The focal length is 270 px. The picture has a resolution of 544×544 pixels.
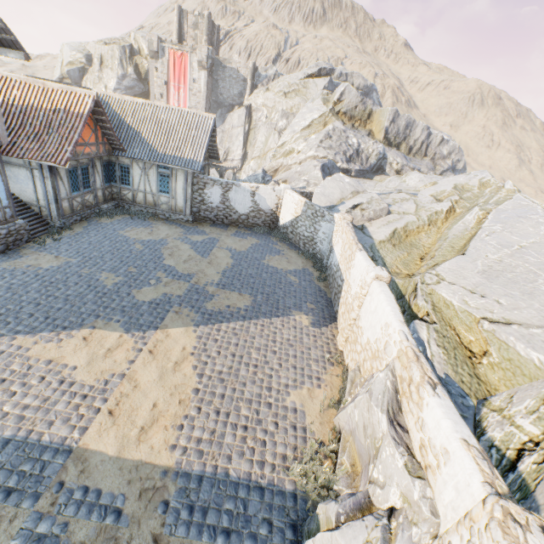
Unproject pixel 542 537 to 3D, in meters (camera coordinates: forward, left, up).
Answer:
(2.97, -2.95, -2.90)

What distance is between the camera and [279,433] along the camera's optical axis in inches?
266

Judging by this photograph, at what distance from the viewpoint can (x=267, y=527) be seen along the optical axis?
5148mm

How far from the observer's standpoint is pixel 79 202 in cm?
1484

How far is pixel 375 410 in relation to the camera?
5598 millimetres

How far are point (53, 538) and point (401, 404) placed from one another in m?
6.62

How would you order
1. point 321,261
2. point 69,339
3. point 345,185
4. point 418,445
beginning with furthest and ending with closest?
1. point 345,185
2. point 321,261
3. point 69,339
4. point 418,445

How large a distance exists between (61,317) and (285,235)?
13.2 metres

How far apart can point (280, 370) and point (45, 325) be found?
7.37m

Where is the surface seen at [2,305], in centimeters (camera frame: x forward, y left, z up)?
(870, 863, -107)

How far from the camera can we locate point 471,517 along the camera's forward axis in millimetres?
3439

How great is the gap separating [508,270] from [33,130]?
20.2m

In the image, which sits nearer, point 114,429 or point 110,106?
point 114,429

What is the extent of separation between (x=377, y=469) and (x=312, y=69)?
5265 centimetres

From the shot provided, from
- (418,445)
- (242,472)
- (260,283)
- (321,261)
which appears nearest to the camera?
(418,445)

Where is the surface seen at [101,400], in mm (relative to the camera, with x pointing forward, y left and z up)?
(6645, 4163, -3146)

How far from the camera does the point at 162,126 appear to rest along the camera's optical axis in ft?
54.1

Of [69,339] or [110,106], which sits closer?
[69,339]

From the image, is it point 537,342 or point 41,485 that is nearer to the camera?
point 41,485

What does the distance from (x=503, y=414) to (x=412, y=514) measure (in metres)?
2.90

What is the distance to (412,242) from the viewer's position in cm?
1441

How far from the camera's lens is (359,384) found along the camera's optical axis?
285 inches

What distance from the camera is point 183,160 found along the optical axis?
1612 cm
